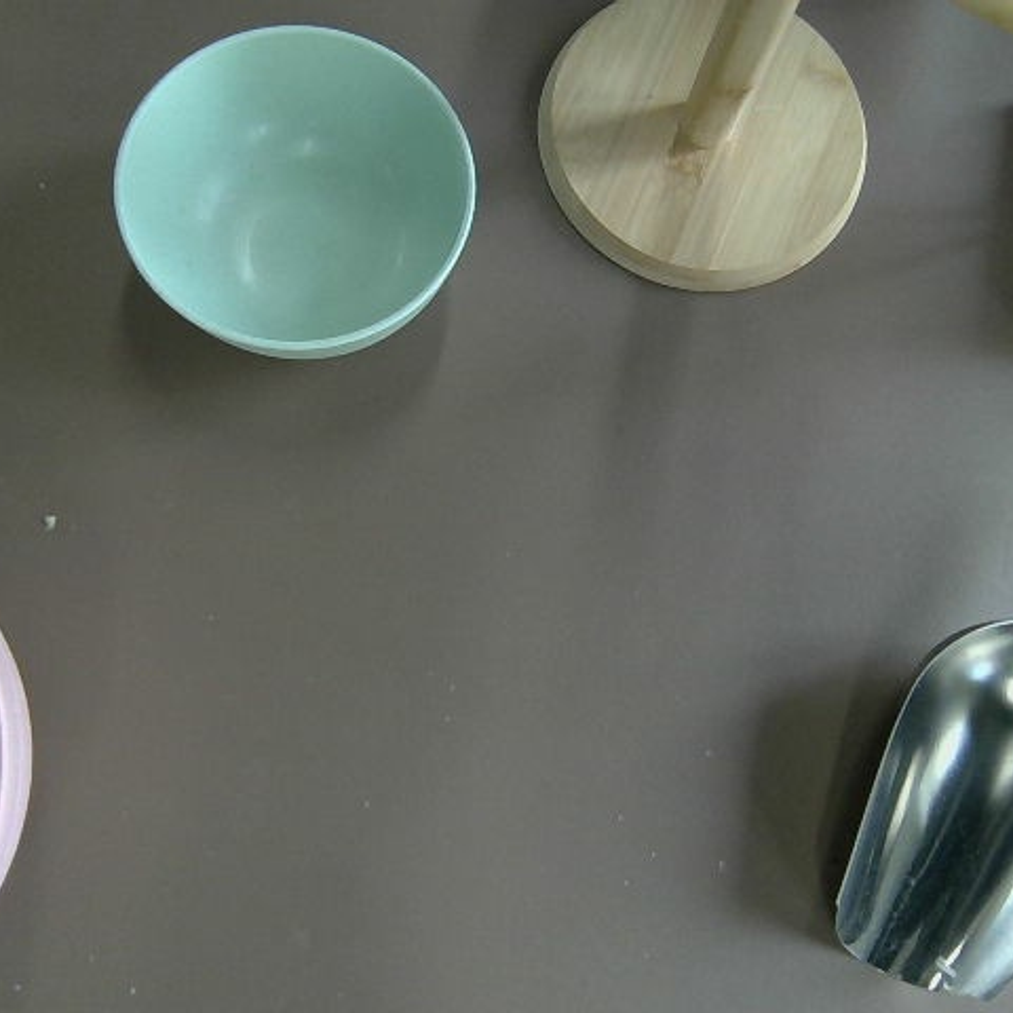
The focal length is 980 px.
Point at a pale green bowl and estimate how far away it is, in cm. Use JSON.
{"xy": [292, 180], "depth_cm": 41.3}
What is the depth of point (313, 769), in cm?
37.8
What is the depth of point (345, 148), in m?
0.41
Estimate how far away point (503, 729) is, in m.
0.39
